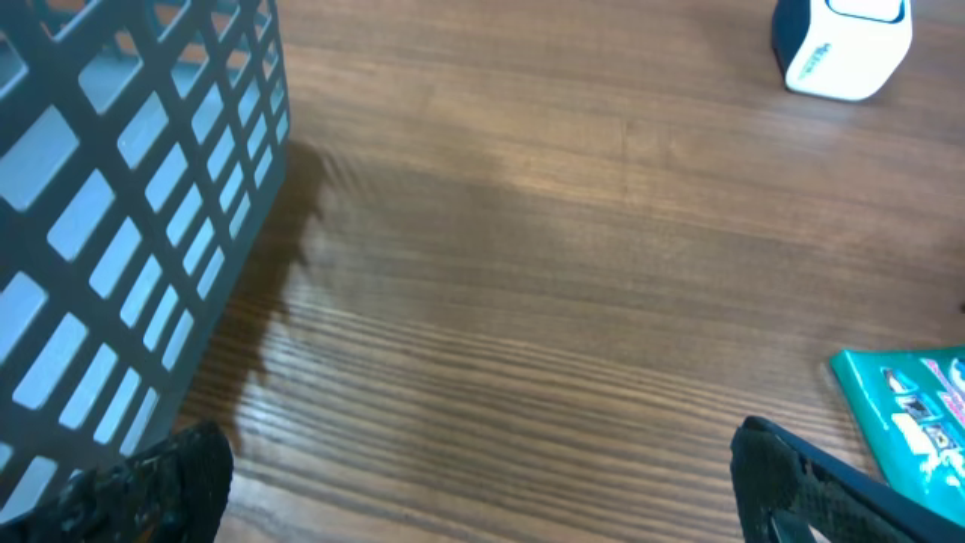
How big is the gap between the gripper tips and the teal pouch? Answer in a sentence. The gap is 12.1 inches.
